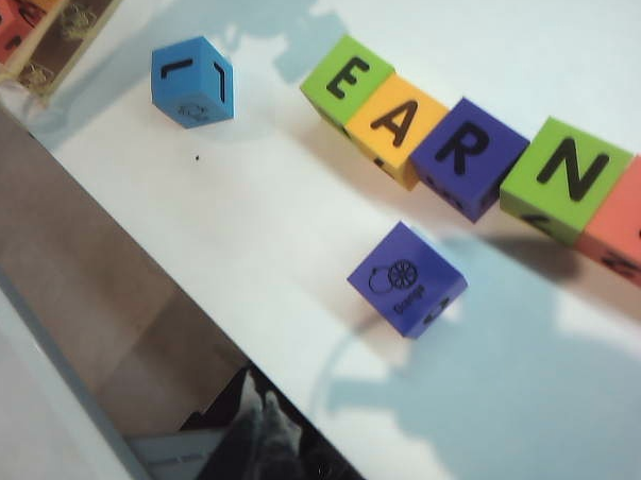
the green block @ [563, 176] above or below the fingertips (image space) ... Above
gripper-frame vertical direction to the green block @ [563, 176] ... Down
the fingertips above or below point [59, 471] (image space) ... Above
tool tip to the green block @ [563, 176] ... 253 millimeters
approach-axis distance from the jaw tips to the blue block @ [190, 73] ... 348 millimeters
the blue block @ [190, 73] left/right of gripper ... Left
